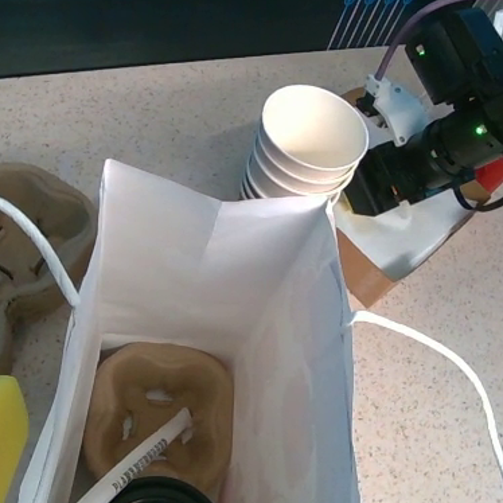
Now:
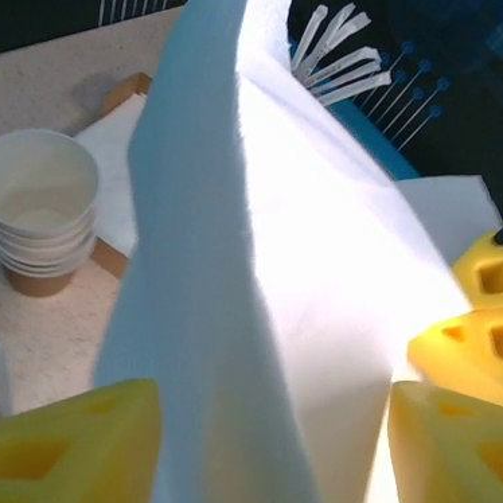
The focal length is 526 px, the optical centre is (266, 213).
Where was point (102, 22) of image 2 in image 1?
[331, 44]
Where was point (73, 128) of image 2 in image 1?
hidden
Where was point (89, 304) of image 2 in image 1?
hidden
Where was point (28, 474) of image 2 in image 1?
on the gripper
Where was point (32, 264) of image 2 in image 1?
hidden
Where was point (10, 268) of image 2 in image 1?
hidden
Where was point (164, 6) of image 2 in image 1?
[386, 41]
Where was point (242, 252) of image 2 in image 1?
moved
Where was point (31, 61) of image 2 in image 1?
[269, 66]
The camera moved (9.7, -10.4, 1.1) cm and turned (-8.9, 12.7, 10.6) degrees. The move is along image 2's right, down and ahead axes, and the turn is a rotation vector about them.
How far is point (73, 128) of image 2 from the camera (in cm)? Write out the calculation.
Match in image 1: hidden, so can't triangulate
Estimated depth: about 62.7 cm
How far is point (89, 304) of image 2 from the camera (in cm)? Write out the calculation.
Match in image 1: hidden, so can't triangulate
Estimated depth: about 52.8 cm
